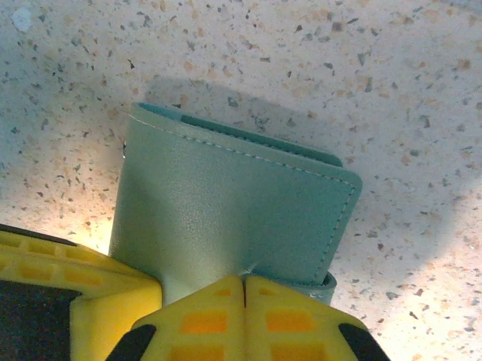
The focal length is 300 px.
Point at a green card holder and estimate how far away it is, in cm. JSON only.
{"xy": [220, 199], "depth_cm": 9.4}
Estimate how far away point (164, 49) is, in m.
0.101
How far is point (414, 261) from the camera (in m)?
0.107
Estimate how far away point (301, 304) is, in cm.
7.1
